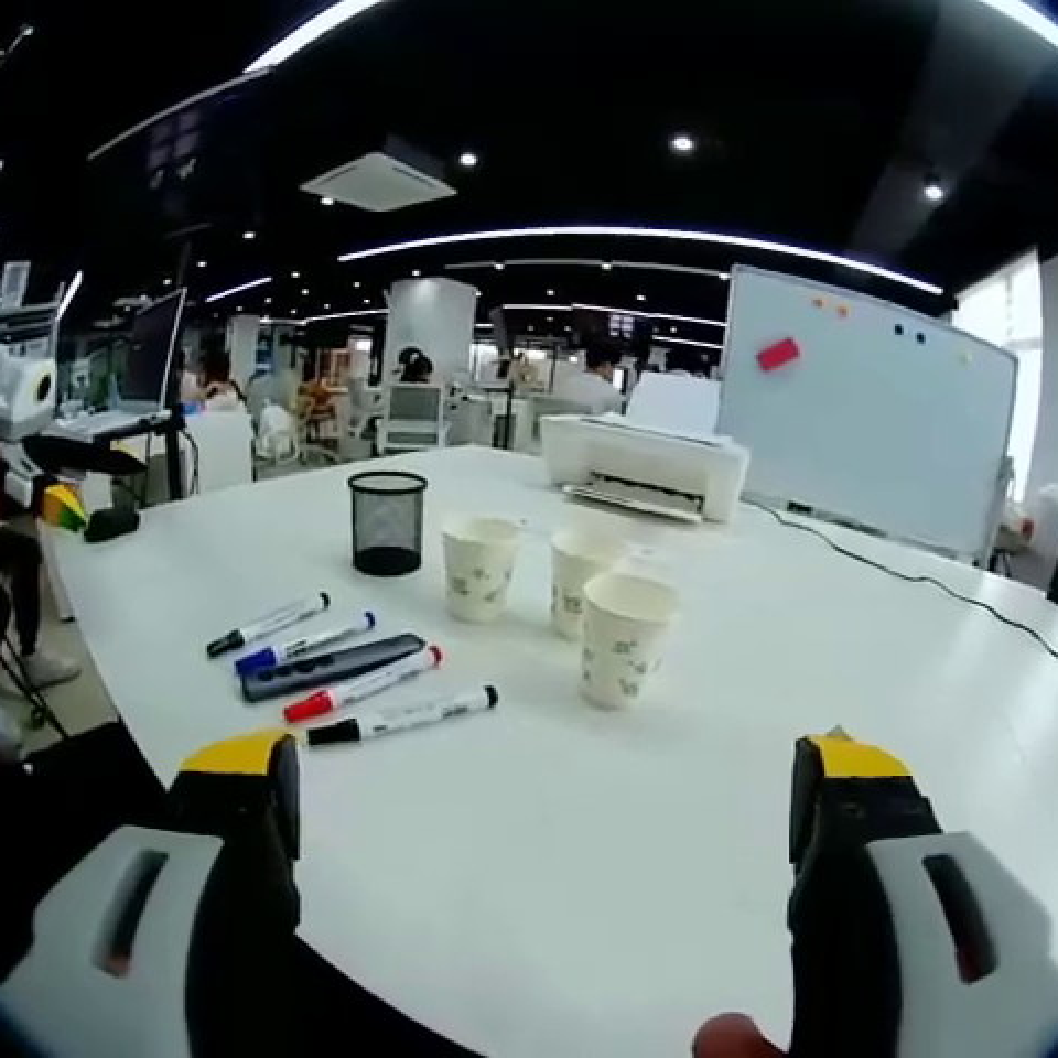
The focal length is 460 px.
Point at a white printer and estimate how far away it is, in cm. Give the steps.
Pixel: (602, 457)
Endpoints: (542, 445), (741, 486)
Size in pixels = sqrt((741 - 542)^2 + (486 - 445)^2) = 203 px
Physical size ≈ 41.3 cm
Depth = focal length * physical size / size in pixels = 460 * 41.3 / 203 = 93.6 cm
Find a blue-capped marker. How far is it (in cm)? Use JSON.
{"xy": [285, 651], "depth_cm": 31.4}
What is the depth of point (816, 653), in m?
0.415
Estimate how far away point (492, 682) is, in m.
0.338
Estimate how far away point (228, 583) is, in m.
0.411
